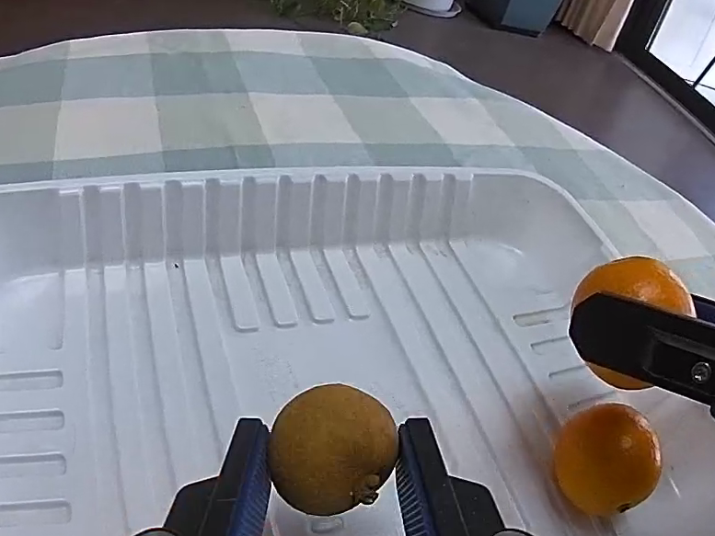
The estimated distance from the white tray at (86, 336) to the small brown fruit at (331, 444) is 11 cm.
Depth comparison of the small brown fruit at (331, 444) and the white tray: the farther is the white tray.
To fit around the small brown fruit at (331, 444), the fingers should spread 3 cm.
